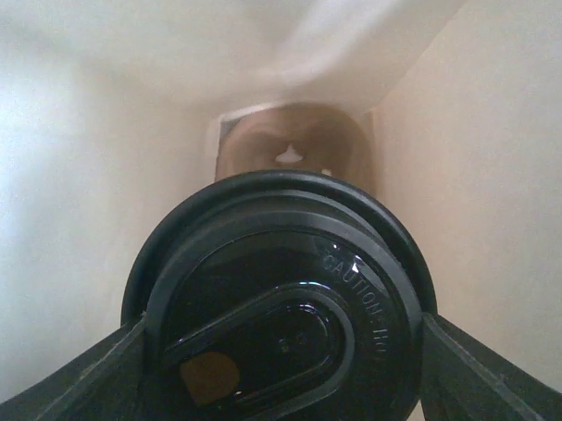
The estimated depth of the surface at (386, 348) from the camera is 0.09 meters.
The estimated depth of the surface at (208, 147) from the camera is 0.27 meters.
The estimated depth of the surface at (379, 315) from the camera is 0.09 meters.
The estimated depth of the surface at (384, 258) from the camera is 0.09 meters.
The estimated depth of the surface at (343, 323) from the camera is 0.09 meters.
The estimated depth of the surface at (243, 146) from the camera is 0.28 meters.
